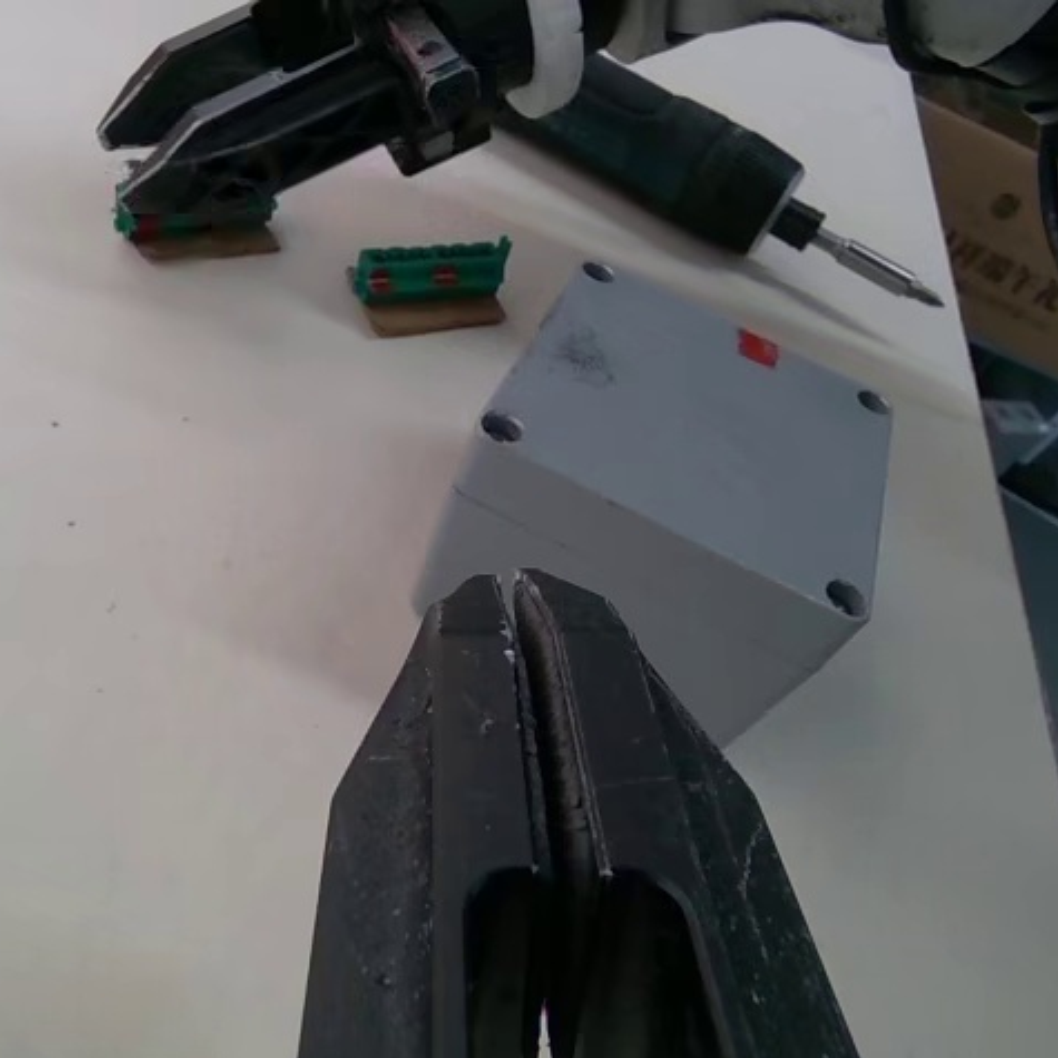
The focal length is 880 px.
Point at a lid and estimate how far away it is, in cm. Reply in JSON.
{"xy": [693, 426], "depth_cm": 17.4}
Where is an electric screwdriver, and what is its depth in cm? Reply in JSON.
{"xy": [671, 145], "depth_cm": 31.3}
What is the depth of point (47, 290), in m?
0.230
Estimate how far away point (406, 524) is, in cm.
21.5
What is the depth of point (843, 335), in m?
0.323
